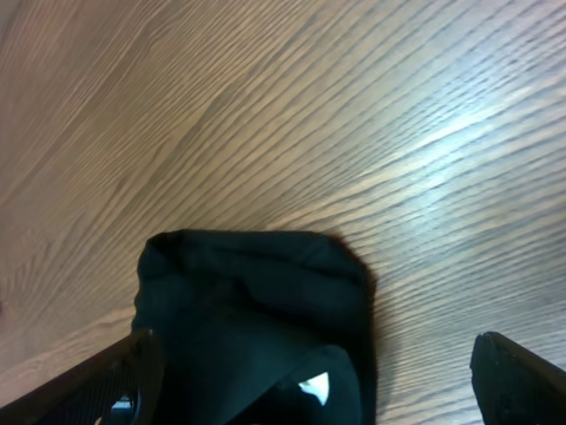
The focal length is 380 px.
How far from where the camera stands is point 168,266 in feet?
1.228

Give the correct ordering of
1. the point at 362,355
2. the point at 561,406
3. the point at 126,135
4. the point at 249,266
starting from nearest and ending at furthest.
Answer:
1. the point at 561,406
2. the point at 362,355
3. the point at 249,266
4. the point at 126,135

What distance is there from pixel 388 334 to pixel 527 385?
0.227m

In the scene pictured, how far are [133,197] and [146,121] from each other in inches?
3.28

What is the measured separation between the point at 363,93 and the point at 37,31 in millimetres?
415

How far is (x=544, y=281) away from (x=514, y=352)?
0.186m

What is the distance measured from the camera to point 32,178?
523 mm

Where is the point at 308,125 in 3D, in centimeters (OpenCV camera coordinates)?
(2.0, -6.6, 29.2)

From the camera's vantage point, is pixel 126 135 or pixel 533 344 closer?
pixel 533 344

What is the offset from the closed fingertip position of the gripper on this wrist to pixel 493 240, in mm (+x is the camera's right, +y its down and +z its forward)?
(126, -17, 138)

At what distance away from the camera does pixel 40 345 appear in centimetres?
58.5

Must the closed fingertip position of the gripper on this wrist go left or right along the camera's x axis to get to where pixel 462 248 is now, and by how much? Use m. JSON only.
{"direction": "right", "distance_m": 0.111}

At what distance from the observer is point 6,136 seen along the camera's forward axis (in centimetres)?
54.0

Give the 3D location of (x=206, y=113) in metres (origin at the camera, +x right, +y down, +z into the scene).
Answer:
(-0.066, -0.087, 0.345)

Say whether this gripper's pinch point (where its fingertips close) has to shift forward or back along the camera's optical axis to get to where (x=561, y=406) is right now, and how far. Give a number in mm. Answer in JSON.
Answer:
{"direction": "back", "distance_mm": 36}

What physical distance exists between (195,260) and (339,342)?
155 mm

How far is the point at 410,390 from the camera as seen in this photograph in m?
0.280

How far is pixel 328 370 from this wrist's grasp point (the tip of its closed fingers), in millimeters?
215

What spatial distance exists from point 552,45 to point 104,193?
43.2 centimetres

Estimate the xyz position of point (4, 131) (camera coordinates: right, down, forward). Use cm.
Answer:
(-37.2, -10.9, 54.2)

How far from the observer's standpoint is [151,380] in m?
0.092

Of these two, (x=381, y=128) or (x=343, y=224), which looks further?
(x=343, y=224)

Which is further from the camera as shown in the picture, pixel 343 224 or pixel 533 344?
pixel 343 224

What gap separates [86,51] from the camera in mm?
422

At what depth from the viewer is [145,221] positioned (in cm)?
41.3

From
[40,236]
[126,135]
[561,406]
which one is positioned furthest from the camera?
[40,236]

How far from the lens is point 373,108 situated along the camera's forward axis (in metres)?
0.263
